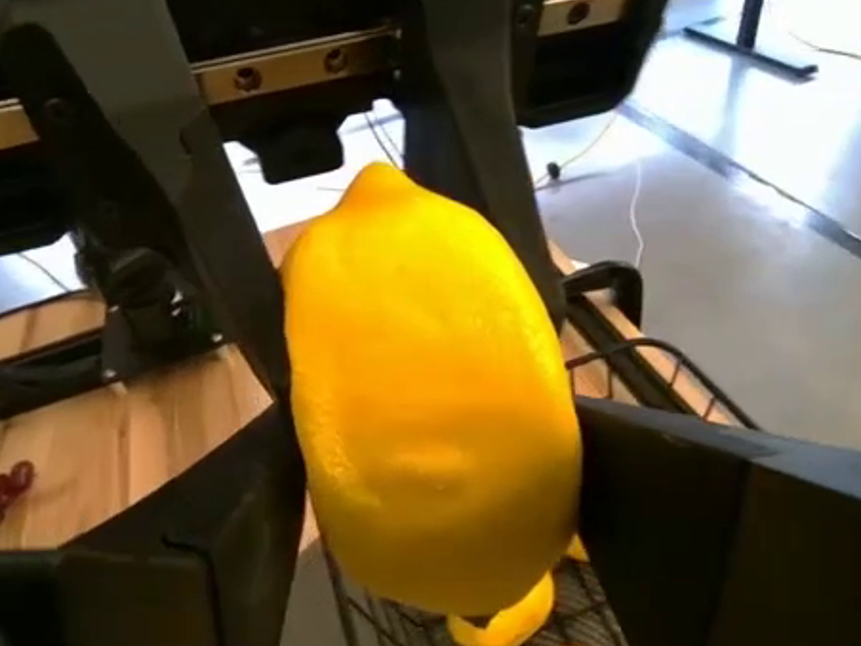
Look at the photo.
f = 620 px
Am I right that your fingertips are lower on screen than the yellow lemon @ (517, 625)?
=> no
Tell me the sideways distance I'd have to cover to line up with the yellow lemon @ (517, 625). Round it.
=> right: 7 cm
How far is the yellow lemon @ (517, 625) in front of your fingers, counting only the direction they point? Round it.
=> 16 cm
